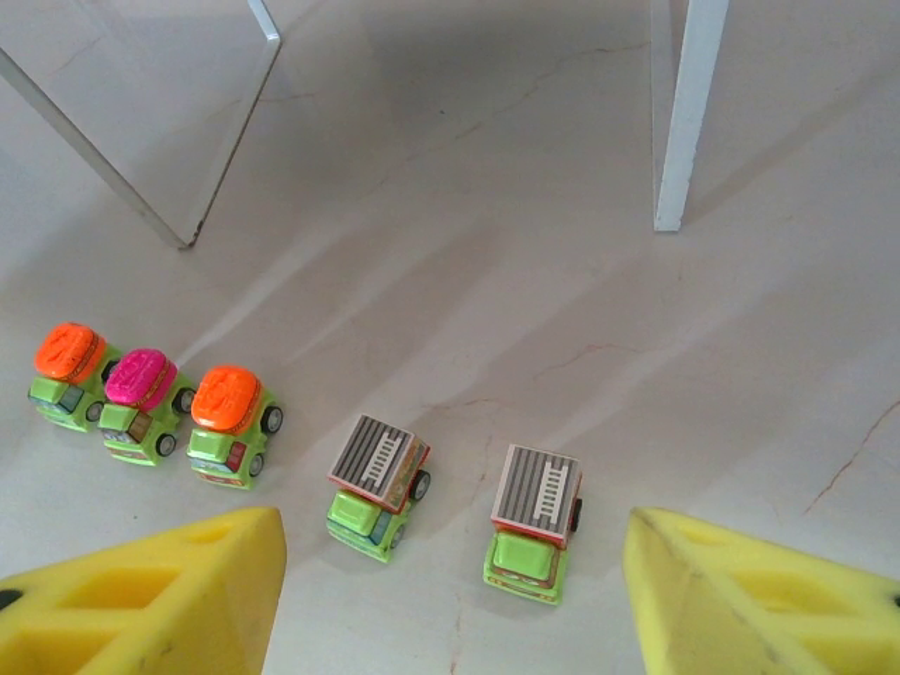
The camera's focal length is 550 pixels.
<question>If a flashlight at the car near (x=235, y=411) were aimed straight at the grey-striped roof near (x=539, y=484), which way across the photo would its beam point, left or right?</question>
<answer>right</answer>
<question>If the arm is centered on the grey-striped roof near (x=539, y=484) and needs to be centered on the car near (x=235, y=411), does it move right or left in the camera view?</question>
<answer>left</answer>
